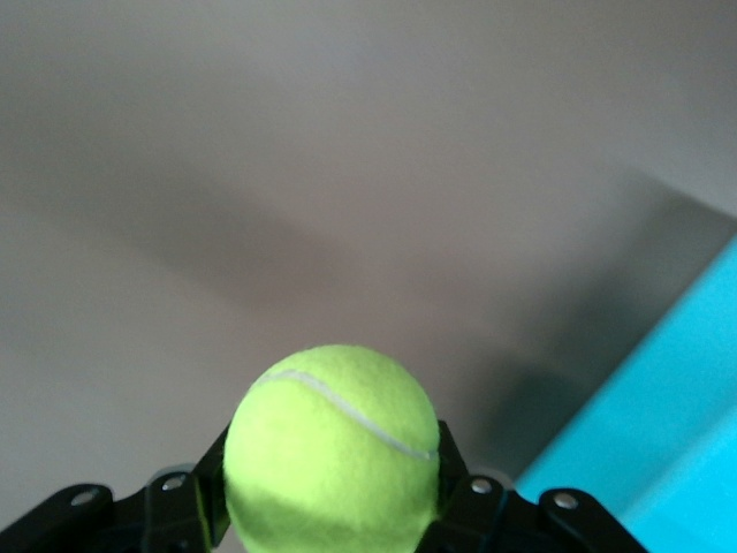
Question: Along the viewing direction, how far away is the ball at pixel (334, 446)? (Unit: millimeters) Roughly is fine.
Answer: 124 millimetres

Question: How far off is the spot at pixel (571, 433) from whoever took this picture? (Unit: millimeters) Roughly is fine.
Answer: 305 millimetres

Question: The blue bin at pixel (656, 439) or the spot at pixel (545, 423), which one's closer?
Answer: the blue bin at pixel (656, 439)

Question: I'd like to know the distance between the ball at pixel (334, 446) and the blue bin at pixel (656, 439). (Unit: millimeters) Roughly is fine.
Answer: 212 millimetres

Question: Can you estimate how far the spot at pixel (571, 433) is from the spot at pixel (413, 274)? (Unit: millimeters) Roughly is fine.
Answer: 155 millimetres

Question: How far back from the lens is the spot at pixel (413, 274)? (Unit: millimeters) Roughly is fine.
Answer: 298 millimetres

